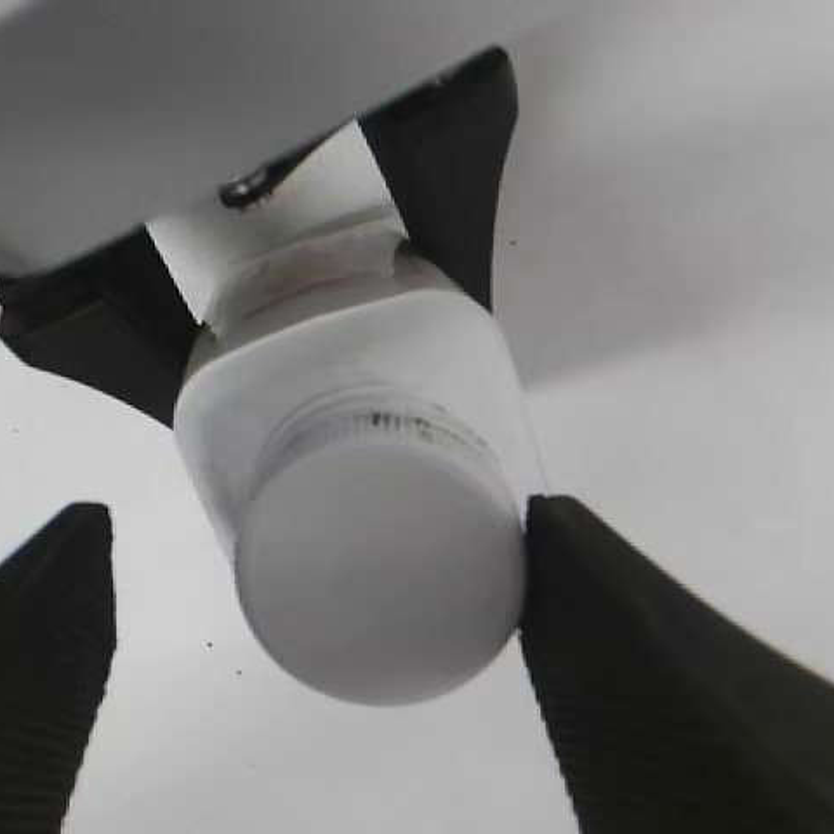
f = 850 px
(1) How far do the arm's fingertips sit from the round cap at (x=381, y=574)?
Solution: 1.0 cm
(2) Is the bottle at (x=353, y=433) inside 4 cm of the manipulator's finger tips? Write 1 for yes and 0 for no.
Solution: 1
